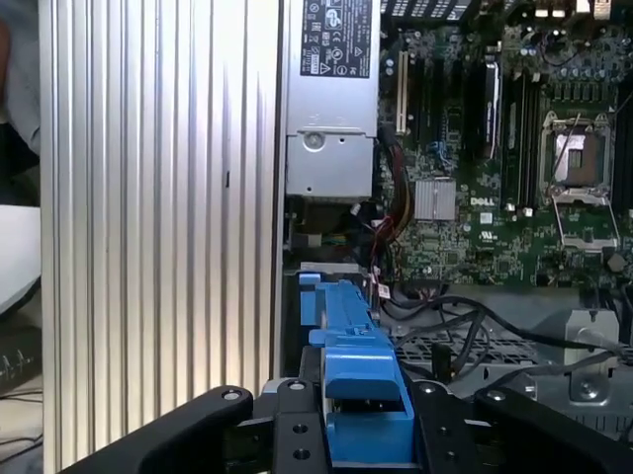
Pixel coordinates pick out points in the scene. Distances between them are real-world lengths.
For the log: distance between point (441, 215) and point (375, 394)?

14.2 inches.

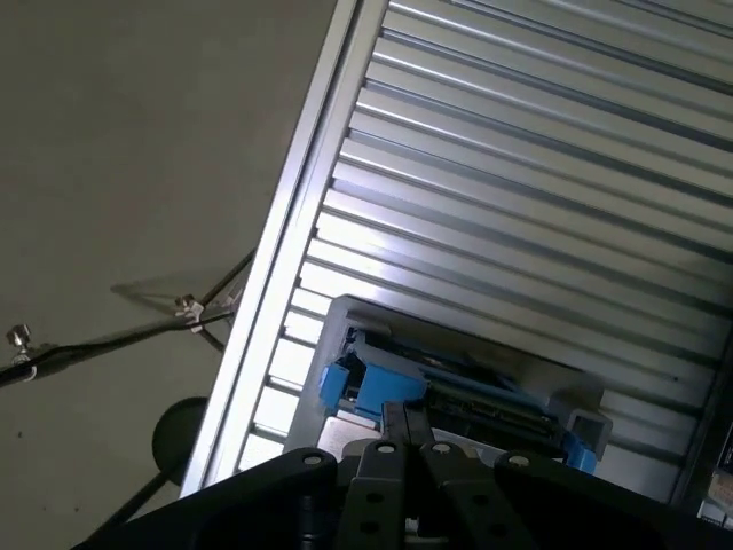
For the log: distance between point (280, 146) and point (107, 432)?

34.3 inches.

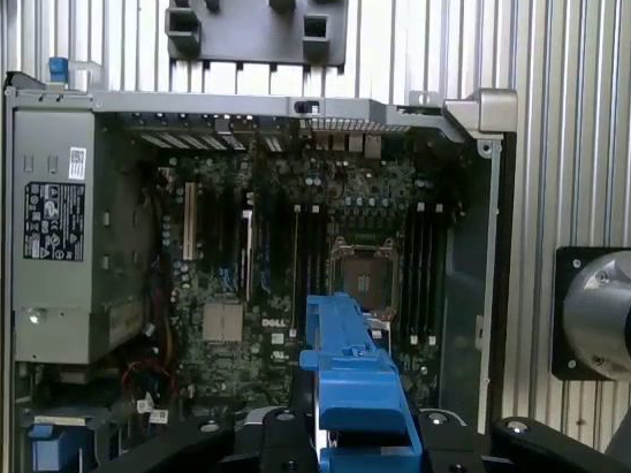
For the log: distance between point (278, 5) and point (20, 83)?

11.0 inches.

